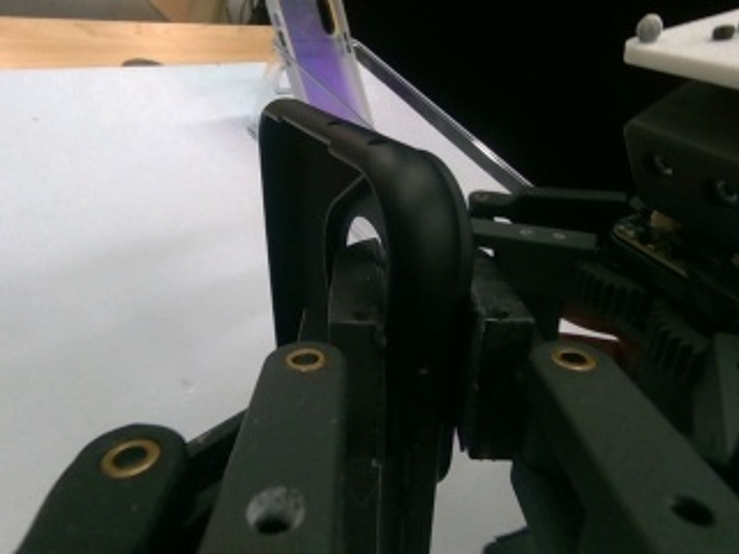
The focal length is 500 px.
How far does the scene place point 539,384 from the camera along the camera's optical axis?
0.232 feet

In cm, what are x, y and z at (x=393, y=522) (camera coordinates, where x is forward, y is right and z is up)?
(9.5, 0.5, -4.7)

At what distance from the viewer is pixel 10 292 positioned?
22.2 cm

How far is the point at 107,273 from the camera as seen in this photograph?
9.89 inches

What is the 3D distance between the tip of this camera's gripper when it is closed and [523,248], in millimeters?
55

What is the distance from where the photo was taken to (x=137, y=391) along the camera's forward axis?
21.9 cm

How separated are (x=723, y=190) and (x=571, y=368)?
8.4cm

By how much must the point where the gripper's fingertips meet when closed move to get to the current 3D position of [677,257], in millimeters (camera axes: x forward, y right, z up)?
(22, 74, 7)

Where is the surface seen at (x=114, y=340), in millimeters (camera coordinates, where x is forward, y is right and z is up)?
(229, -119, -30)

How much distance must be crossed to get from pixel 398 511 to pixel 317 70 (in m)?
0.334

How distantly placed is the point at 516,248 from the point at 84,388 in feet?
0.605

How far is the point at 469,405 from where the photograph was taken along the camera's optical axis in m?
0.085

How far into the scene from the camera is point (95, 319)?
0.232m

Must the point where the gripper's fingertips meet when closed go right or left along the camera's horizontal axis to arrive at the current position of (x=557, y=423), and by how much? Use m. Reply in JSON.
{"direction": "right", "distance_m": 0.017}

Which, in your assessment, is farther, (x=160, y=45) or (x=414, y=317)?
(x=160, y=45)

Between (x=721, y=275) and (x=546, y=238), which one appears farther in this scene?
(x=546, y=238)

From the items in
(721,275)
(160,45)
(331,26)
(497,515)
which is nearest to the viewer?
(721,275)

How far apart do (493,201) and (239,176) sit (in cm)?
22.2

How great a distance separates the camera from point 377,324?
8.4cm

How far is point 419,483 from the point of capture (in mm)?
93

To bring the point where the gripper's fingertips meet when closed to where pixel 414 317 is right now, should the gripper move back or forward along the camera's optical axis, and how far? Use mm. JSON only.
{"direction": "back", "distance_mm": 28}

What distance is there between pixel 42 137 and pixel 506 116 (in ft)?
2.025

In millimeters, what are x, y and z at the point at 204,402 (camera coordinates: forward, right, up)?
(229, -76, -58)

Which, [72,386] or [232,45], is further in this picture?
[232,45]

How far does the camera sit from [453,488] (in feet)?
0.848

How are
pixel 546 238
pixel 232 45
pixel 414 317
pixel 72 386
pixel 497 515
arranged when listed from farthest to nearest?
pixel 232 45 > pixel 497 515 > pixel 72 386 > pixel 546 238 > pixel 414 317

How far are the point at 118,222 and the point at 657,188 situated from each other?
25.8 cm
